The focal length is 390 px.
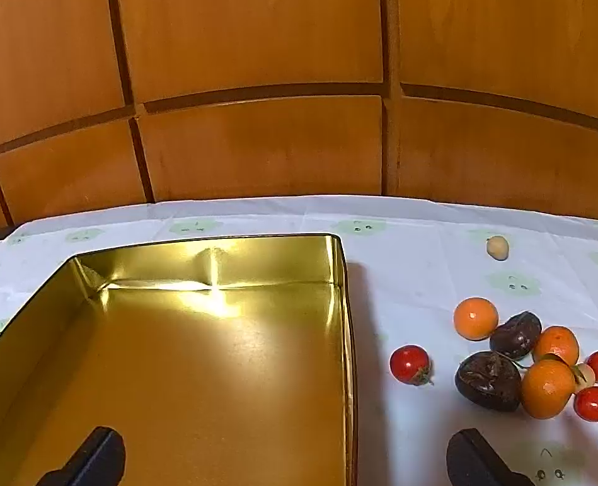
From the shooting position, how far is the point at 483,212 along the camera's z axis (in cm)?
50.8

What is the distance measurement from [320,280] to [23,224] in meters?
0.63

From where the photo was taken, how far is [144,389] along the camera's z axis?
0.26 metres

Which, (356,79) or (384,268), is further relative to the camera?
(356,79)

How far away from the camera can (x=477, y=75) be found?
0.46 m

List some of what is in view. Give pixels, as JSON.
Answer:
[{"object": "empty gold-lined rectangular tin", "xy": [346, 318]}]

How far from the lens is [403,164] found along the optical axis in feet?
1.78

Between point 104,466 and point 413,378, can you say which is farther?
point 413,378

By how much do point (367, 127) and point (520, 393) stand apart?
1.328ft

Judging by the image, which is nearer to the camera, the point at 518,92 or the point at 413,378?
the point at 413,378

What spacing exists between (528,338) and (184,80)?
53.2 centimetres

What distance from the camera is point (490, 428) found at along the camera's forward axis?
0.21 metres

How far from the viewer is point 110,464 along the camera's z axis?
0.266 feet

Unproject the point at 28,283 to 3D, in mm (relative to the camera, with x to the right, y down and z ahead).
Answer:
(-354, 37, 418)

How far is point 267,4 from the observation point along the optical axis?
453 millimetres

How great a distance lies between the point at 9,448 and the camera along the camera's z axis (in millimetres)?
199

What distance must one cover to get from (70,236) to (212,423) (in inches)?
17.45

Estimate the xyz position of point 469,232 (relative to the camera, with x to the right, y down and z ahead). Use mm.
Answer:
(214, -20, 456)
